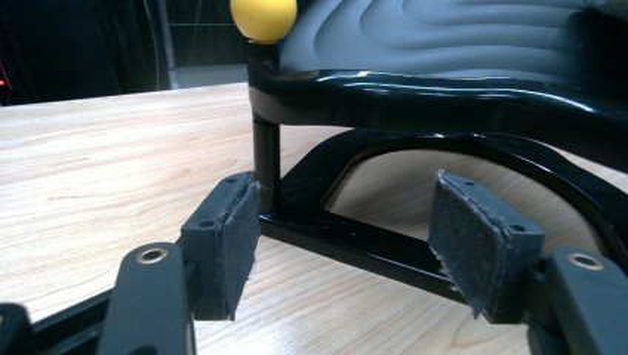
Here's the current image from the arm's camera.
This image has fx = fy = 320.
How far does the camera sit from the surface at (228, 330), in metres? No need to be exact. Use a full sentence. In this image, the depth of the surface at (228, 330) is roughly 0.16 metres.
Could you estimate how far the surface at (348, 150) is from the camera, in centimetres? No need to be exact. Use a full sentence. The surface at (348, 150) is at a depth of 30 centimetres.
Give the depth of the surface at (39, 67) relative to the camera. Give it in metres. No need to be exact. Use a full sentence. In camera coordinates, the surface at (39, 67) has a depth of 1.37 metres.
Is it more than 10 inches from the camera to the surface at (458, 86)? No.
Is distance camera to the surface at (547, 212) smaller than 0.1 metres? No.
